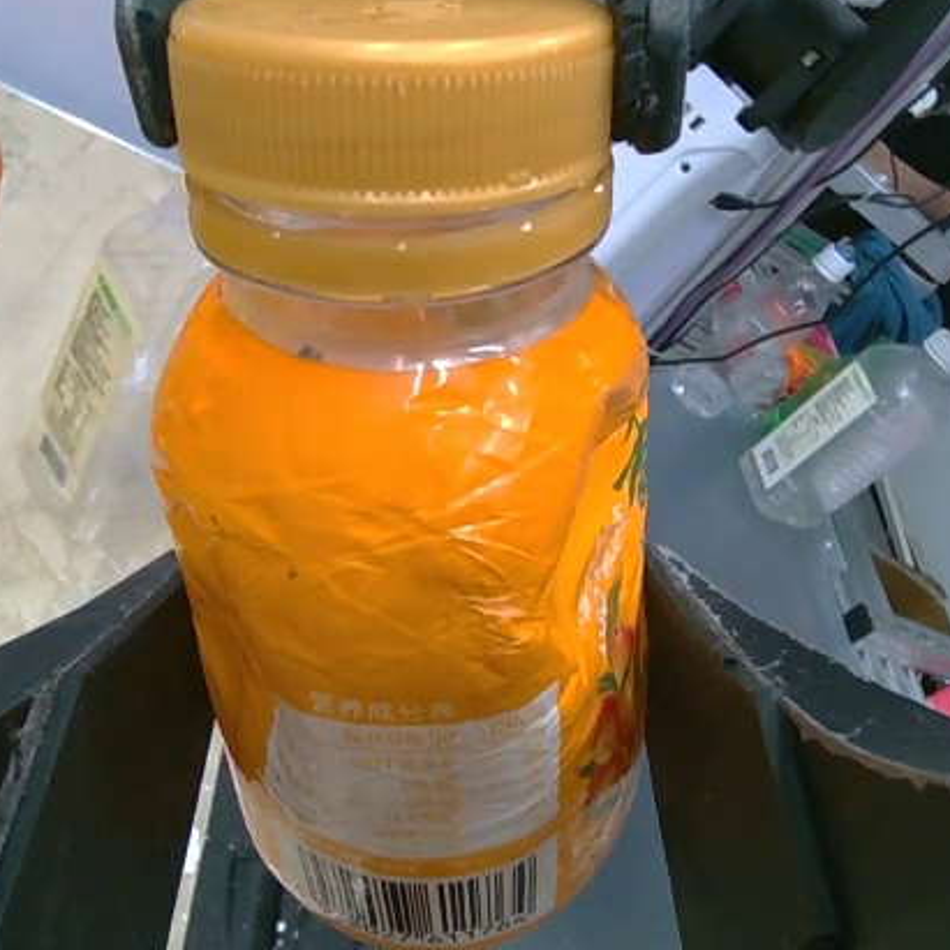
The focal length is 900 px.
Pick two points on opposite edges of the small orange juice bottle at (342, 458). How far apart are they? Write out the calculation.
True size: about 5.2 cm
Edge pixels: (151, 458), (643, 458)
Size in the image = 643 - 151 = 492 px
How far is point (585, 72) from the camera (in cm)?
7.4
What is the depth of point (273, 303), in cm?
8.1
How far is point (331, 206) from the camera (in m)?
0.071
